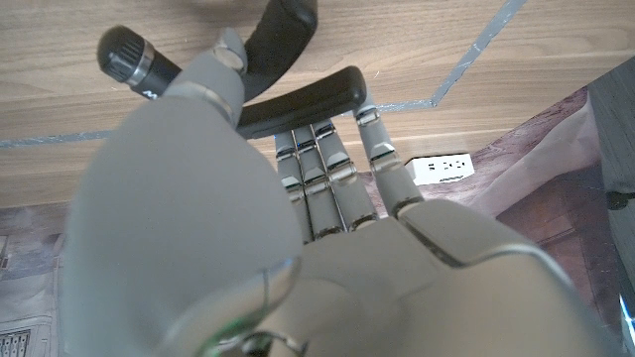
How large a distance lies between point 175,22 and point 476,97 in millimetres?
363

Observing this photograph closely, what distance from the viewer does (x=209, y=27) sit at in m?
0.18

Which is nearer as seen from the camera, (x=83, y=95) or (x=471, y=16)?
(x=471, y=16)

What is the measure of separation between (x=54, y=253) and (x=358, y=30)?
2.400ft

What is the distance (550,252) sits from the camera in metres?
0.47

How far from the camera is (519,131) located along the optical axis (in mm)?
494

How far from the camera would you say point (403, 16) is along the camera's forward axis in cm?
18.9

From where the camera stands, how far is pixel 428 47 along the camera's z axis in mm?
221

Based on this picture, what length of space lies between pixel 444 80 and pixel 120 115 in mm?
394

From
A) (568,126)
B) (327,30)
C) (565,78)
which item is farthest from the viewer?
(568,126)

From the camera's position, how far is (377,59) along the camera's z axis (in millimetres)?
230

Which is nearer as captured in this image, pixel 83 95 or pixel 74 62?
pixel 74 62

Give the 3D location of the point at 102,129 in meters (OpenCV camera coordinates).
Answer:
(-0.275, -0.065, 0.292)

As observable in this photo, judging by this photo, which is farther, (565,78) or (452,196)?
(452,196)

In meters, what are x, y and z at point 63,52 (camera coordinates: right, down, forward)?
(-0.211, -0.102, 0.188)

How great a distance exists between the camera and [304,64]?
226 millimetres

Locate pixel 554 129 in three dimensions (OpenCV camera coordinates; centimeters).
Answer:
(50.6, -10.5, 46.6)

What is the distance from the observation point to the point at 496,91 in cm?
30.1

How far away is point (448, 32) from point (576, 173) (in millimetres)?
473

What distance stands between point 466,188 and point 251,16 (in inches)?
23.49

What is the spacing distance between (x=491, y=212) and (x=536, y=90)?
320 millimetres

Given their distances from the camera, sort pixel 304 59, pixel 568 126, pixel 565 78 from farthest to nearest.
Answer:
pixel 568 126 → pixel 565 78 → pixel 304 59

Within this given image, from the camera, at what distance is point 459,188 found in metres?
0.56
